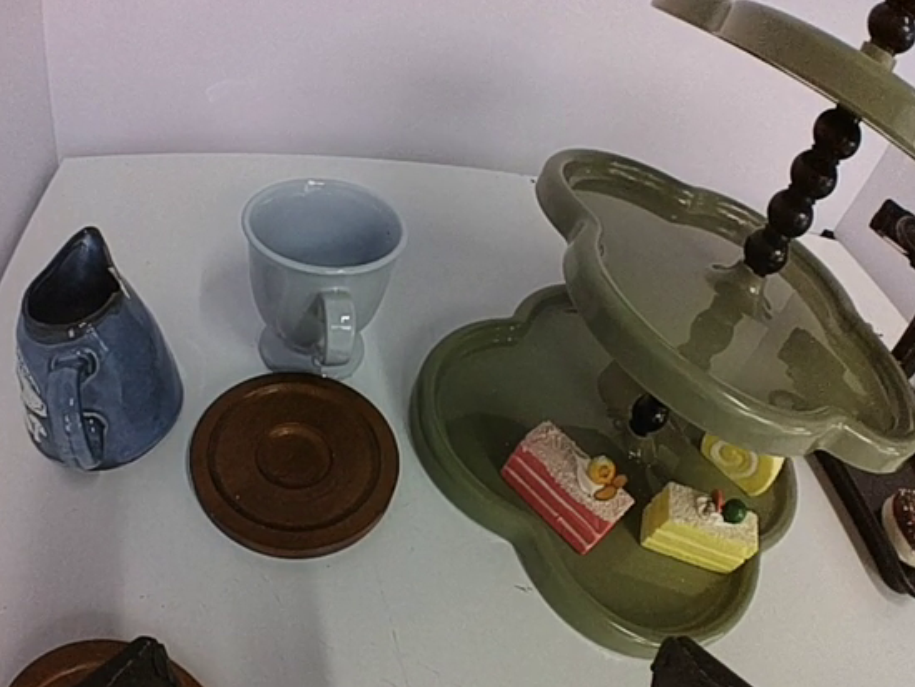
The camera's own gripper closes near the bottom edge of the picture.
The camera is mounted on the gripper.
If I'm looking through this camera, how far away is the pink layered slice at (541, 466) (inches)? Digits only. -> 11.3
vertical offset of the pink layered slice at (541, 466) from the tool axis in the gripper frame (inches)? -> down by 2.9
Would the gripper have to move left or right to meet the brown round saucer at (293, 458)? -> left
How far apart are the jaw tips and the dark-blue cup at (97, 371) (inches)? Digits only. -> 8.1
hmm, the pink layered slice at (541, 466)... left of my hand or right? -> right
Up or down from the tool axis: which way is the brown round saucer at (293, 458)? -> down
